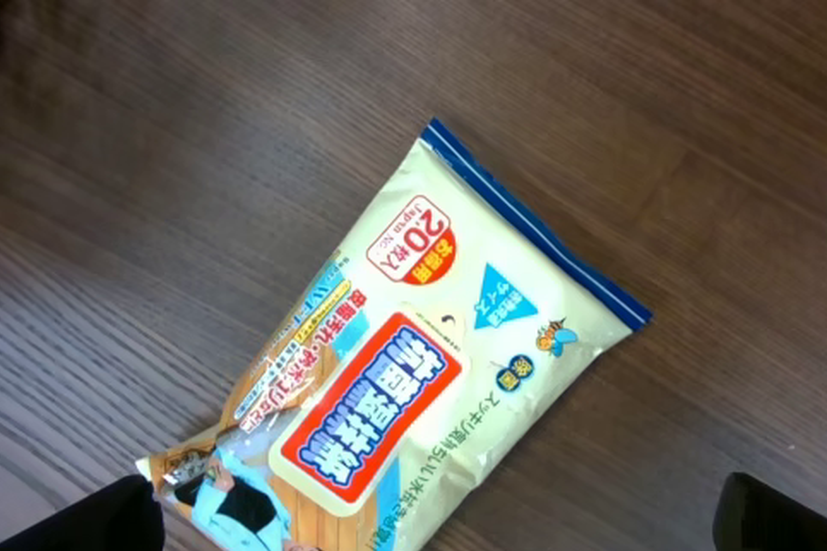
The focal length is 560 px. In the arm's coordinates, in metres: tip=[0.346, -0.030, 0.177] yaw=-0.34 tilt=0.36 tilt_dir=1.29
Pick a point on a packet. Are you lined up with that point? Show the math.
Packet: pixel (451, 319)
Going straight down, the gripper lands at: (444, 349)
Offset right in the picture ≈ 0.003 m
Offset up in the picture ≈ 0.014 m
Picture right, in the arm's axes = (cos(yaw), sin(yaw)) = (cos(-0.34), sin(-0.34)) = (0.943, -0.333)
Picture up, in the arm's axes = (-sin(yaw), cos(yaw)) = (0.333, 0.943)
Move = offset right * picture right + offset up * picture up = 0.003 * (0.943, -0.333) + 0.014 * (0.333, 0.943) = (0.007, 0.012) m
Goal = tip + move = (0.346, -0.030) + (0.007, 0.012) = (0.353, -0.018) m
Distance to move = sqrt(0.007^2 + 0.012^2) = 0.014 m
Lined up (within 0.02 m)? 0.014 < 0.02, so yes
